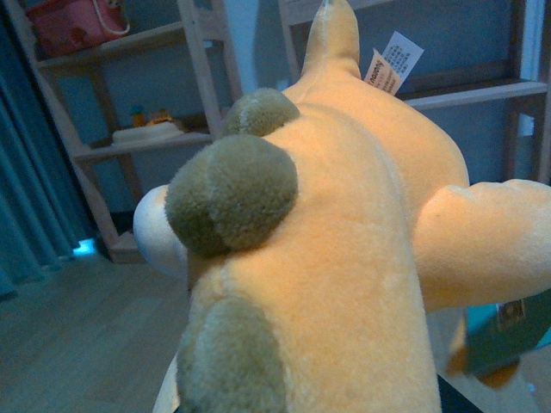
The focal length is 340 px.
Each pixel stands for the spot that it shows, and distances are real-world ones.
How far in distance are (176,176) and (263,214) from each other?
0.020 m

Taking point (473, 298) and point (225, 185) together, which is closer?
point (225, 185)

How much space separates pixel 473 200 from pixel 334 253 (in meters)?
0.078

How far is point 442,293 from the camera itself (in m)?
0.117

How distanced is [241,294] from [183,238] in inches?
0.66

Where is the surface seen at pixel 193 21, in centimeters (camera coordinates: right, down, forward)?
(-23.4, -54.1, 97.1)

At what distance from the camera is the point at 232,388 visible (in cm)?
5.0

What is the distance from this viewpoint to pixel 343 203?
0.073 meters

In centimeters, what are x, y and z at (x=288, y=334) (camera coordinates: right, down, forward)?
(0.2, 2.0, 5.6)

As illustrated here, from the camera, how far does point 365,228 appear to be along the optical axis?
0.073m

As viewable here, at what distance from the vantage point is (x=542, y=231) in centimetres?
11.1

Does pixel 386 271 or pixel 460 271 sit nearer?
pixel 386 271

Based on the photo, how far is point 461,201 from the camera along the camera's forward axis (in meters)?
0.117

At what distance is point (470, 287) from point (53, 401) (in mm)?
1147

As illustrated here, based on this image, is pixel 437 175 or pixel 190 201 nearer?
pixel 190 201

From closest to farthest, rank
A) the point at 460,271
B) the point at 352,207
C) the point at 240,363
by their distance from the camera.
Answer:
the point at 240,363 < the point at 352,207 < the point at 460,271

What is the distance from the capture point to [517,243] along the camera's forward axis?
0.110 meters

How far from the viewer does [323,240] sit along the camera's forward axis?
6.7cm

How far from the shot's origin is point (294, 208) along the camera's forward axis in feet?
0.224

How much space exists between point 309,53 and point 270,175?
15.8cm

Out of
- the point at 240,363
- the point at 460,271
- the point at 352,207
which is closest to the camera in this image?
the point at 240,363

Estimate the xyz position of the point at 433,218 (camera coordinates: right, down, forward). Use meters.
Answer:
(0.053, 0.003, 0.115)
